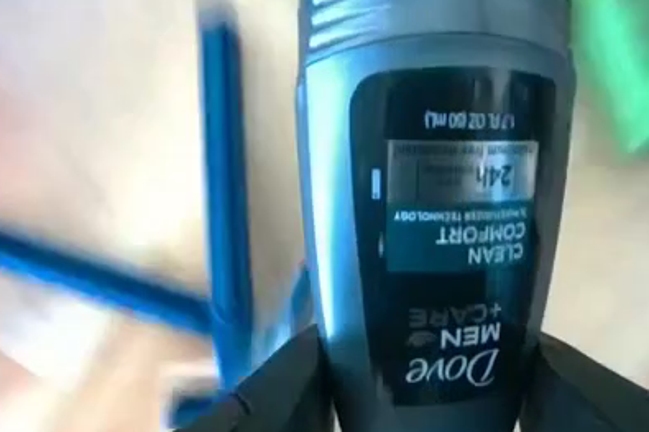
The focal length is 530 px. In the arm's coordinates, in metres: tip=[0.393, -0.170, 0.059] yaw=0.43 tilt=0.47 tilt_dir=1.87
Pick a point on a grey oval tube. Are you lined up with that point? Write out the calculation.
Grey oval tube: at (431, 202)
Where the gripper would land: (423, 348)
Offset right in the picture ≈ -0.006 m
Offset up in the picture ≈ 0.021 m
Picture right, in the arm's axes = (cos(yaw), sin(yaw)) = (cos(0.43), sin(0.43)) = (0.909, 0.417)
Picture up, in the arm's axes = (-sin(yaw), cos(yaw)) = (-0.417, 0.909)
Move = offset right × picture right + offset up × picture up = -0.006 × (0.909, 0.417) + 0.021 × (-0.417, 0.909) = (-0.014, 0.017) m
Goal = tip + move = (0.393, -0.170) + (-0.014, 0.017) = (0.379, -0.153) m
Distance to move = √((-0.014)² + 0.017²) = 0.022 m
Lined up (within 0.02 m)? 0.022 ≥ 0.02, so no
